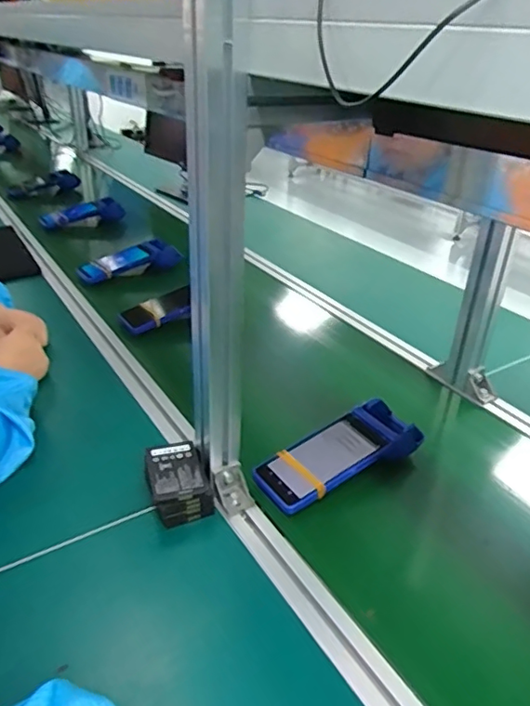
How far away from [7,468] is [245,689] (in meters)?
0.392

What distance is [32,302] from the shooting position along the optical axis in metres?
1.073

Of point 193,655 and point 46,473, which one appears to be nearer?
point 193,655

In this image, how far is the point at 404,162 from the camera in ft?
3.755

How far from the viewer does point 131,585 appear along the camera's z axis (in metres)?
0.577

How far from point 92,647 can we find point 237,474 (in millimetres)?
232

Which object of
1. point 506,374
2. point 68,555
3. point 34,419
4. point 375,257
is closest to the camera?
point 68,555

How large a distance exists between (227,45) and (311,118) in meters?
0.105

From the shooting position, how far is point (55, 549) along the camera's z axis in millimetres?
600

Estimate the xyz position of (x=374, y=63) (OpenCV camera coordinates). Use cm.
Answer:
(7.1, -18.8, 36.4)

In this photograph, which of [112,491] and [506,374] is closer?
[112,491]

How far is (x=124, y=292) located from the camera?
1.184 metres

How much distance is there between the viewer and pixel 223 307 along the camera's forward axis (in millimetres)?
593

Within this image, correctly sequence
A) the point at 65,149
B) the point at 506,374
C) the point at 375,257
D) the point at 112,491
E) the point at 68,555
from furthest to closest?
the point at 65,149 → the point at 375,257 → the point at 506,374 → the point at 112,491 → the point at 68,555

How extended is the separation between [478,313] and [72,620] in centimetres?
66.3

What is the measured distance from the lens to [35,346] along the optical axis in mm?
861

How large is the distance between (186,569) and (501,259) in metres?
0.582

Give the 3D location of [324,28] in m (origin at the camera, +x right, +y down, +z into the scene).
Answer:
(0.039, -0.213, 0.367)

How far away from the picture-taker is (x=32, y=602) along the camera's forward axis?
1.836 ft

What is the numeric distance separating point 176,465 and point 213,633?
0.602 ft

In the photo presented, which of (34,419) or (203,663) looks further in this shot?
(34,419)

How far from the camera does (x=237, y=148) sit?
1.615ft

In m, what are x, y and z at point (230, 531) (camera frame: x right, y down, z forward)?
(-0.038, 0.196, 0.614)
